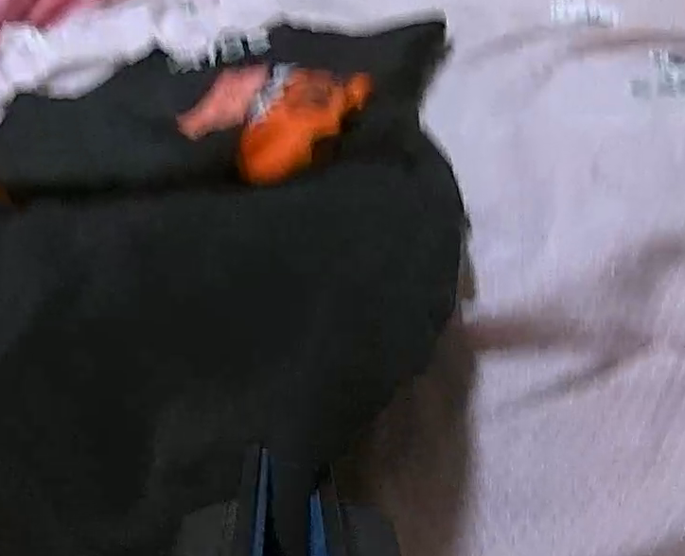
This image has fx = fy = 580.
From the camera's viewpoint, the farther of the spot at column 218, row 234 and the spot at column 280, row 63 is the spot at column 280, row 63.
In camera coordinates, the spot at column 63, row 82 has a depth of 54.7 cm.
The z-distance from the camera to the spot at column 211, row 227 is 26.3 cm.
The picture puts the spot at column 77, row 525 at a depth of 17.2 cm.
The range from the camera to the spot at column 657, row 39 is 35.5 cm.
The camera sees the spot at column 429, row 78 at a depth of 37.1 cm.
